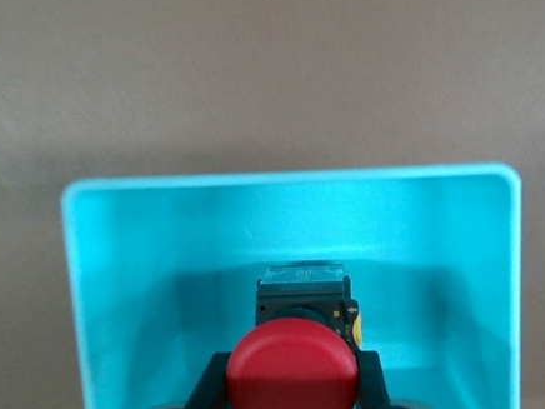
- Which would the camera see as farther away: point (390, 44) or the red button located at (293, 380)?
- Point (390, 44)
- Tell me if point (396, 78) is farther away than point (324, 389). Yes or no?
- Yes
- Point (209, 110) from the red button located at (293, 380), distance? Answer in m.
- 0.130 m
- what depth is point (209, 110) at
Answer in m.
- 0.221 m
